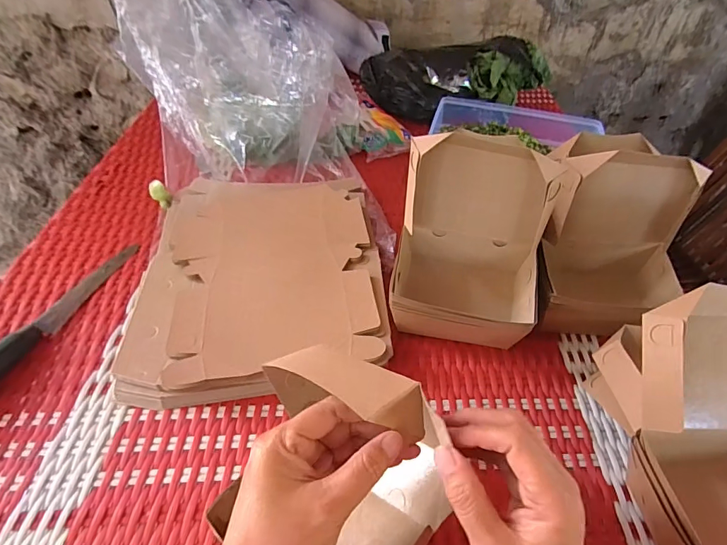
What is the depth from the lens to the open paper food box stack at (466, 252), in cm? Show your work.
Edge pixels: (490, 135), (458, 342)
Physical size parallel to the image plane: about 19.8 cm
Size in pixels = sqrt((490 - 458)^2 + (342 - 135)^2) = 209 px
Focal length: about 410 px
Distance from the camera = focal length * physical size / size in pixels = 410 * 19.8 / 209 = 38.8 cm
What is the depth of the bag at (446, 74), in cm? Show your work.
Edge pixels: (364, 89), (548, 66)
Physical size parallel to the image plane: about 35.4 cm
Size in pixels = sqrt((548 - 364)^2 + (89 - 66)^2) = 185 px
Distance from the camera = focal length * physical size / size in pixels = 410 * 35.4 / 185 = 78.5 cm
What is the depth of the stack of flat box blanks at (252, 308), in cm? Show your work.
Edge pixels: (115, 355), (392, 355)
Physical size parallel to the image plane: about 32.0 cm
Size in pixels = 392 - 115 = 277 px
Distance from the camera = focal length * physical size / size in pixels = 410 * 32.0 / 277 = 47.4 cm
